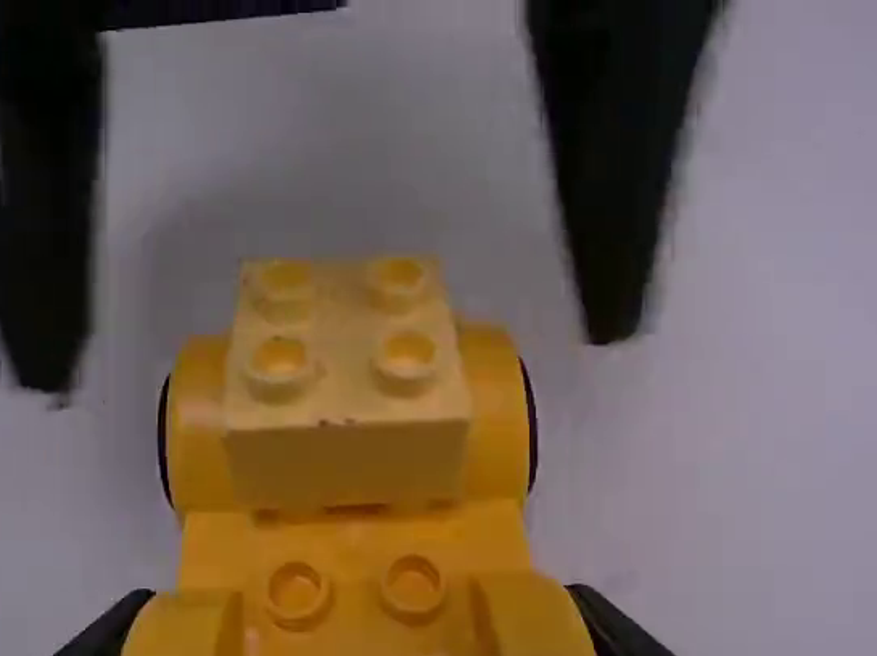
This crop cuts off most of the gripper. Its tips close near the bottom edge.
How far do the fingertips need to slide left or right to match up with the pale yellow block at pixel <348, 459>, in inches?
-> 0.1 inches to the left
